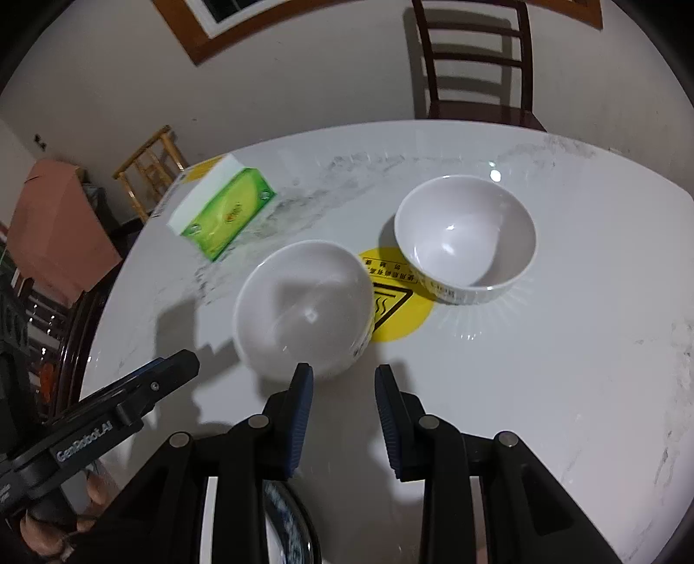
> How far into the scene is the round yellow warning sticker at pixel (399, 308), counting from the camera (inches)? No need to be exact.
About 9 in.
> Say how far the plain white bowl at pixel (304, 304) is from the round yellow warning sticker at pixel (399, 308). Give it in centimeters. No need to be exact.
About 9 cm.
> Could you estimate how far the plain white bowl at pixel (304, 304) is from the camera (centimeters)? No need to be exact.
About 26 cm.
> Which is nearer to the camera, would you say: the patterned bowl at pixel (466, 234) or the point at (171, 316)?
The patterned bowl at pixel (466, 234).
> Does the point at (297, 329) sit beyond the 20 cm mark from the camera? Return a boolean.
True
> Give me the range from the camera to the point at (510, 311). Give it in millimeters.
About 199 mm.
